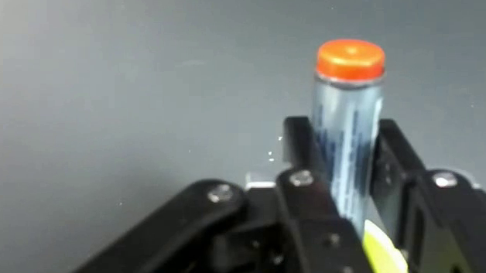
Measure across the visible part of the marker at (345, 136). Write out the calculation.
True size: about 1.7 cm
Edges: (315, 133), (375, 139)
Size in pixels = sqrt((375 - 315)^2 + (139 - 133)^2) = 60 px
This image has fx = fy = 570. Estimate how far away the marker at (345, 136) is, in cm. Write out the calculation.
Depth = focal length * true size / size in pixels = 570 * 1.7 / 60 = 16.1 cm
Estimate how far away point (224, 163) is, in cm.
31.1
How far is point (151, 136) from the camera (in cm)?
30.7
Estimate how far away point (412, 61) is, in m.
0.345
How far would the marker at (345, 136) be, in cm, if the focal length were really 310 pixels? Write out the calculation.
Depth = focal length * true size / size in pixels = 310 * 1.7 / 60 = 8.8 cm
